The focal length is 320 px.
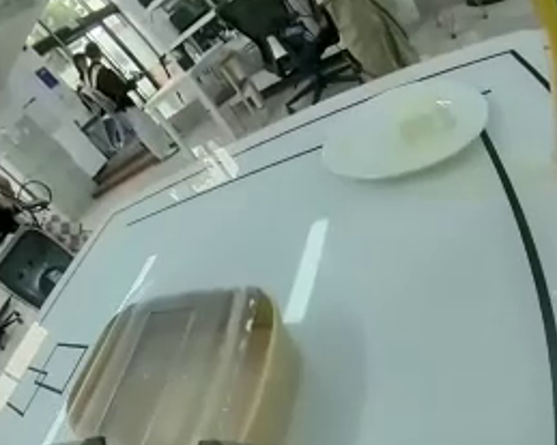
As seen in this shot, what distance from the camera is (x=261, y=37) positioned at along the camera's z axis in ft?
7.908

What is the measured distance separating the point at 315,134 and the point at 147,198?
0.347 m

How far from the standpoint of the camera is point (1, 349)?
273.9 centimetres

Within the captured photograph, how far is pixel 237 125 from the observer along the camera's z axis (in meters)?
3.474

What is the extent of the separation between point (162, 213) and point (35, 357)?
33.0 cm

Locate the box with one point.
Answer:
(177, 375)

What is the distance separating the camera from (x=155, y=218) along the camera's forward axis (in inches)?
20.39

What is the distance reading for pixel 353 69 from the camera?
298.4cm

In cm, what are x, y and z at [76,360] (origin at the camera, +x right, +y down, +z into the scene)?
(-25.6, 18.0, 34.3)

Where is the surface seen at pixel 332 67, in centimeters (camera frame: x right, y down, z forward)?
(53.9, -138.4, 305.9)

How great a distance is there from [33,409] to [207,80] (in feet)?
10.254

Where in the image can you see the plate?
(405,132)

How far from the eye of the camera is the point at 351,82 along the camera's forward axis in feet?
9.473

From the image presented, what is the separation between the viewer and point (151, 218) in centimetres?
52.5

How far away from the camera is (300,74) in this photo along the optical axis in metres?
2.581

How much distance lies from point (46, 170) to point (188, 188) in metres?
5.400
